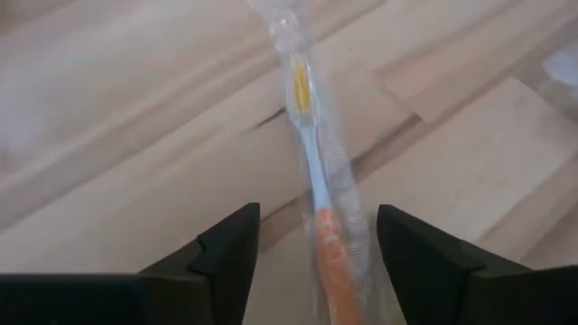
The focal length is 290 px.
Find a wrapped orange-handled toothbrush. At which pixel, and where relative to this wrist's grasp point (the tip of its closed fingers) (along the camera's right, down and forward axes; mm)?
(318,195), offset (1, -7, 11)

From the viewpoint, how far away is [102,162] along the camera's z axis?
13.1cm

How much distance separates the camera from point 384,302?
0.105m

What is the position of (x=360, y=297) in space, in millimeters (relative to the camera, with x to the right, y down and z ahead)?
(25, 48, 106)

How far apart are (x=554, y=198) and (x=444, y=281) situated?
0.283 ft

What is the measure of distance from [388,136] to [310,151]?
0.036 meters

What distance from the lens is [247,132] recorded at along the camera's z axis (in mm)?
133

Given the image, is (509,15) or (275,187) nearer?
(275,187)

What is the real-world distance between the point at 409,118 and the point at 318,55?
5.5 cm

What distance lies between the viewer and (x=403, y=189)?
12.0cm

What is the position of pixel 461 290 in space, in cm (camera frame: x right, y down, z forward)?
(3.6, 2.7, 6.2)

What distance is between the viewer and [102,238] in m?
0.119

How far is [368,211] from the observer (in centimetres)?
11.8

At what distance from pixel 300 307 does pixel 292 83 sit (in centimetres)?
9.8

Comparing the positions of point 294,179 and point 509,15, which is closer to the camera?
point 294,179

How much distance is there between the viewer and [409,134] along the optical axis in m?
0.129

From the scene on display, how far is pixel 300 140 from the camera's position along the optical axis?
13.1cm
